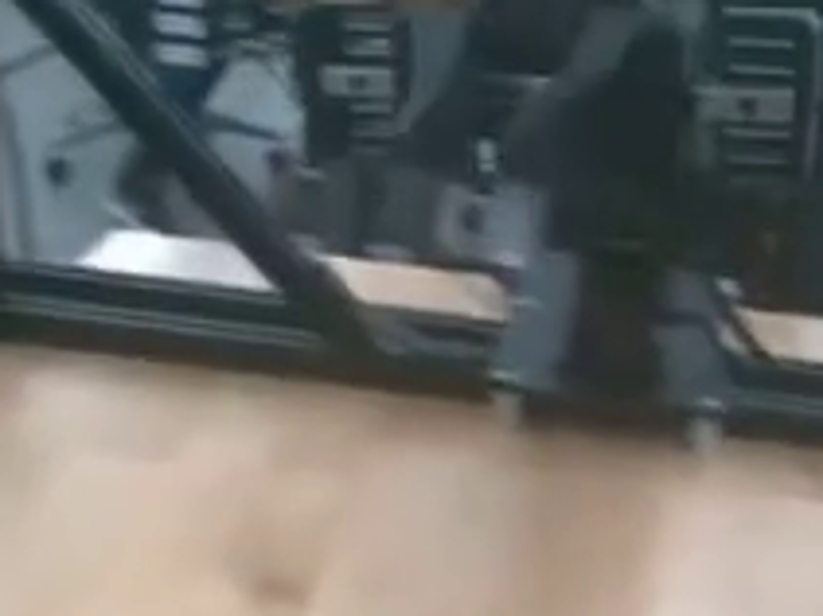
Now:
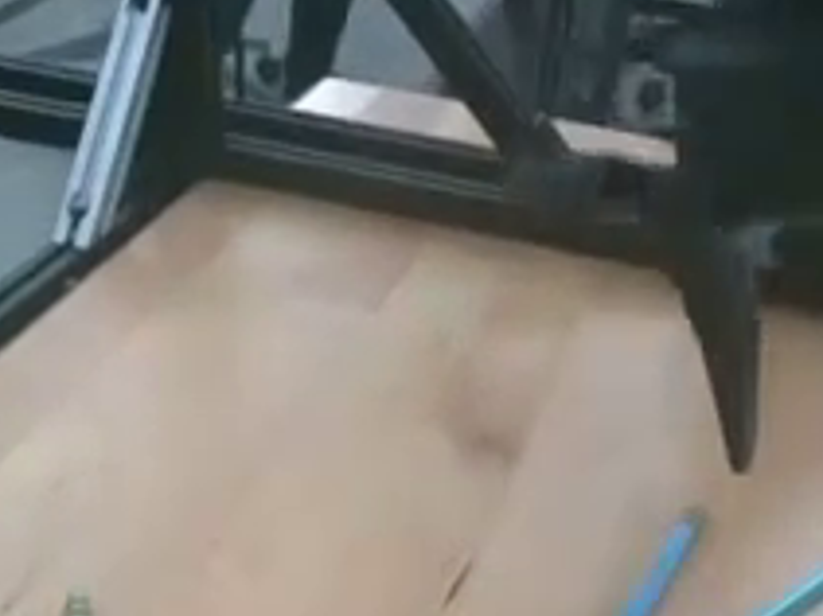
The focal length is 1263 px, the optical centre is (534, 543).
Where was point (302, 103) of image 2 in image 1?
[80, 259]
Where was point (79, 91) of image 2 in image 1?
out of view
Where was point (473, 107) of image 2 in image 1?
[249, 251]
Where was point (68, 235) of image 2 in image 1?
out of view
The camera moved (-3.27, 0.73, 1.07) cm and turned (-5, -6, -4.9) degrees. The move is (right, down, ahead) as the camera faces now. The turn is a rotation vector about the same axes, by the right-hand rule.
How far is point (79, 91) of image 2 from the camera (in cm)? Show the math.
In image 1: out of view, so can't triangulate
Estimated depth ≈ 74.0 cm
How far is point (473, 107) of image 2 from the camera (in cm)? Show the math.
In image 1: (249, 251)
Lens distortion: small
Without the rotation = (249, 251) rotated by (5, 6, 4.9) degrees = (411, 120)
Shift in x = 411 - 473 = -62 px
Pixels from centre = 411 - 534 = -123 px
Depth = (focal length × move right - pixels from centre × move ahead) / shift = (1263 × (-3.27) - (-123) × 1.07) / (-62) = (-4130.01 - (-131.61)) / (-62) = -3998.4 / (-62) = 64.5 cm
